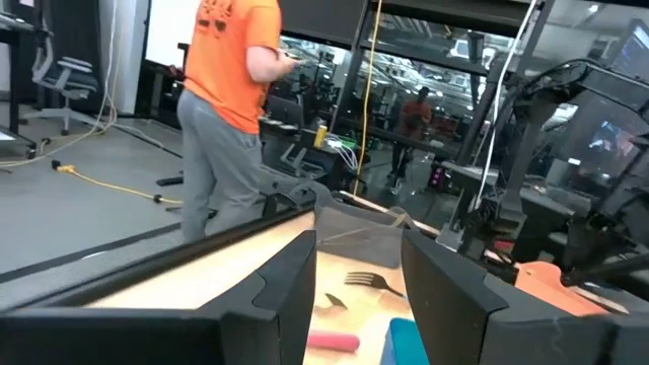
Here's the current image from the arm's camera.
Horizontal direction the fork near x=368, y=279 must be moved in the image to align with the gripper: left.
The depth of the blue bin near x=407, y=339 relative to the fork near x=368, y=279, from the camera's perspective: closer.
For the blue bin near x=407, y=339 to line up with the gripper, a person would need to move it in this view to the left.
